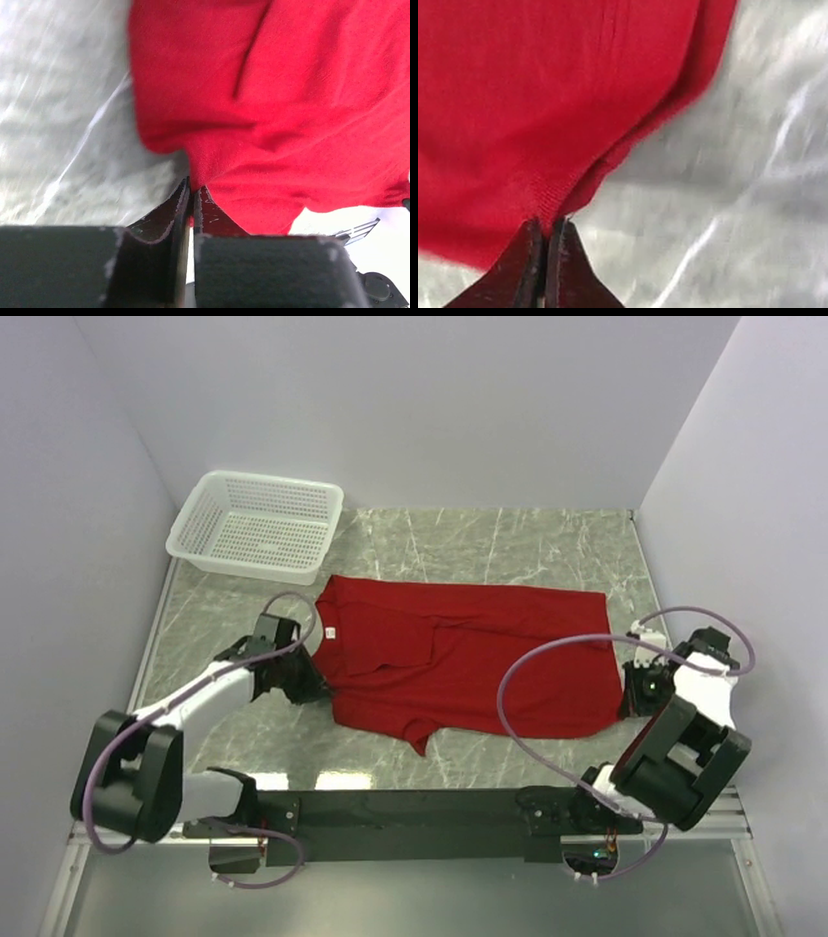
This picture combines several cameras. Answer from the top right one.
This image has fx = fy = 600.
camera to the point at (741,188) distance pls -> 179 mm.
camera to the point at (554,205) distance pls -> 173 mm.
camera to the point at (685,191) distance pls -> 182 mm.
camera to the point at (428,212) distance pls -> 194 mm.
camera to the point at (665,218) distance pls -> 187 mm.
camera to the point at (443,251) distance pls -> 203 mm.
